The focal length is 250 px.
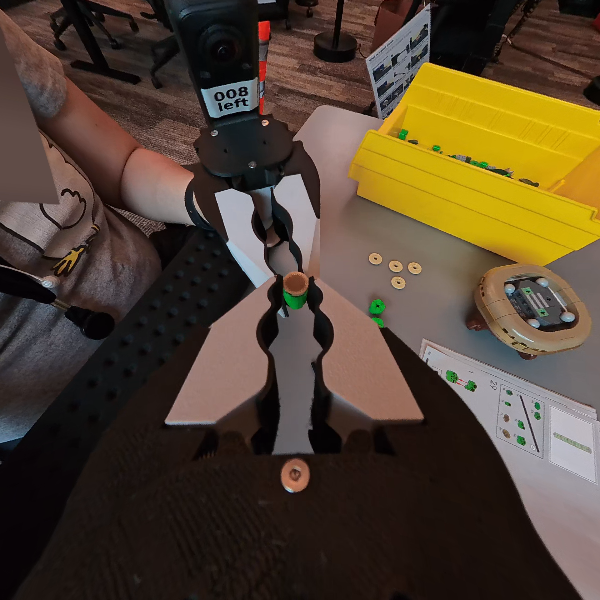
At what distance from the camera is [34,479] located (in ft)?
0.645

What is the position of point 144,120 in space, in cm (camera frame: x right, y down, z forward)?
(-102.6, -118.5, 166.2)

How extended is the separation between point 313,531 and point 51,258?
343mm

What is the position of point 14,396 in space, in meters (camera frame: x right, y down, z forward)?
(-0.287, 0.097, 0.253)

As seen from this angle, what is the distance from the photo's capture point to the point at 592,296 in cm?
32.0

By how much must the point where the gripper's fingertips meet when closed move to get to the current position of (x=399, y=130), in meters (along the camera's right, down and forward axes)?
(0.173, -0.278, 0.279)

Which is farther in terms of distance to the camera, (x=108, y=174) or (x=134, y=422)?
(x=108, y=174)

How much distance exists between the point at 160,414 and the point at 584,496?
1.167 ft

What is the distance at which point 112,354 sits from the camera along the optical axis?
0.244m

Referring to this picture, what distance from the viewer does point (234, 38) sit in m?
0.137

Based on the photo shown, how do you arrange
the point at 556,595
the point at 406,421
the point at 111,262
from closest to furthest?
the point at 556,595 < the point at 406,421 < the point at 111,262

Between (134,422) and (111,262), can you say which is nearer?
(134,422)

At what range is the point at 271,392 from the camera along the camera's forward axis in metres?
0.073

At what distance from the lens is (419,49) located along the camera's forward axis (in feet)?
3.603

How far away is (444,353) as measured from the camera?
27.8 cm

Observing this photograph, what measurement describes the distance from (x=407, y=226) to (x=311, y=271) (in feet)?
0.850

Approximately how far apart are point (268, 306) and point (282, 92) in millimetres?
2345

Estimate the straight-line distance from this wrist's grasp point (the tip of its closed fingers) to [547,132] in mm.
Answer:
476

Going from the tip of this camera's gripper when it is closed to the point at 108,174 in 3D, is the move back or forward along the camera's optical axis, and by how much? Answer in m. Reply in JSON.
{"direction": "forward", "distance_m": 0.193}

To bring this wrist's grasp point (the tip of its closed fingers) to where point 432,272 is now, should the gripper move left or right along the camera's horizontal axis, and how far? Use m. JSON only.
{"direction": "right", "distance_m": 0.174}

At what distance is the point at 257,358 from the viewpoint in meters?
0.082

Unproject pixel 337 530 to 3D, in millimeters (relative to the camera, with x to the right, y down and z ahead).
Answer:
(7, 39, 43)

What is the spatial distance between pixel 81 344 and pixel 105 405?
0.100 m

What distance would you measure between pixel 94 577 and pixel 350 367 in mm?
66

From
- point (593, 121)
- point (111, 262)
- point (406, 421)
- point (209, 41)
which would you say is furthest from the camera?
point (593, 121)

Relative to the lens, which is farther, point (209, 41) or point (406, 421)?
point (209, 41)

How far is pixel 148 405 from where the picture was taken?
0.222 ft
